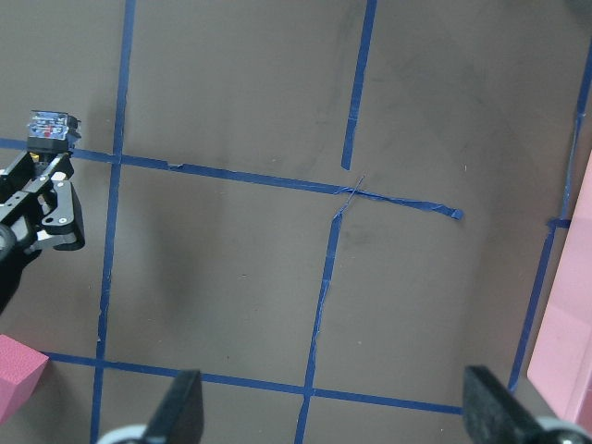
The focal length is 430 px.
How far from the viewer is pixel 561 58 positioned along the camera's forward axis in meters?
0.440

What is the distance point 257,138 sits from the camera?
0.453 m

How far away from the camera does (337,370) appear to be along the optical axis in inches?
19.54

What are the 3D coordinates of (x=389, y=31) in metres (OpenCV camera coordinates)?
(0.094, -0.195, 0.436)

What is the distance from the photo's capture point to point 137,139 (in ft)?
1.485

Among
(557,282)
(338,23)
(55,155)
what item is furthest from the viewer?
(557,282)

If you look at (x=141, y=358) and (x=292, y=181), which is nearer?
(x=292, y=181)

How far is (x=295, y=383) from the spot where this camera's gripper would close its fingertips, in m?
0.362

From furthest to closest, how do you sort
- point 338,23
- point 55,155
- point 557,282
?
point 557,282, point 338,23, point 55,155

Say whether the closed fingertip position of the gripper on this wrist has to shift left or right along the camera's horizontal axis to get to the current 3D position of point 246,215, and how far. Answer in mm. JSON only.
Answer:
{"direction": "left", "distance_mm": 67}

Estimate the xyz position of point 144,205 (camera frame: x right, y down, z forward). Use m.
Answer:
(-0.165, -0.019, 0.464)

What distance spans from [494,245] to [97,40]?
0.472 metres

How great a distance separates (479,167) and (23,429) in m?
0.606

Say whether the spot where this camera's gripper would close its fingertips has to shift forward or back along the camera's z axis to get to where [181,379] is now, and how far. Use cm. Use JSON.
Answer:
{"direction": "back", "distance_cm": 2.2}

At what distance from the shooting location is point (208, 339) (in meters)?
0.489

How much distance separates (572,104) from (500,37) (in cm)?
10.4

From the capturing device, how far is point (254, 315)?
485 millimetres

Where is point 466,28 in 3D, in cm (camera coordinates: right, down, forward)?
(17.2, -19.9, 43.5)

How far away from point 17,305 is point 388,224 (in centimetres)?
42.6

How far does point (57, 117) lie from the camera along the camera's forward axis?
40.1 cm

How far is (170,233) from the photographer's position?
18.48 inches

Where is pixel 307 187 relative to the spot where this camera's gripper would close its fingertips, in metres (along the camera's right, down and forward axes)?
(-0.001, -0.097, 0.301)

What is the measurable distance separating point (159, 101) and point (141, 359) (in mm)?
289

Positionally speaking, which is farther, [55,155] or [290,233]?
[290,233]

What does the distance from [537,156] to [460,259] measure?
13.6 centimetres

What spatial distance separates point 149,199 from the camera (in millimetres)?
463
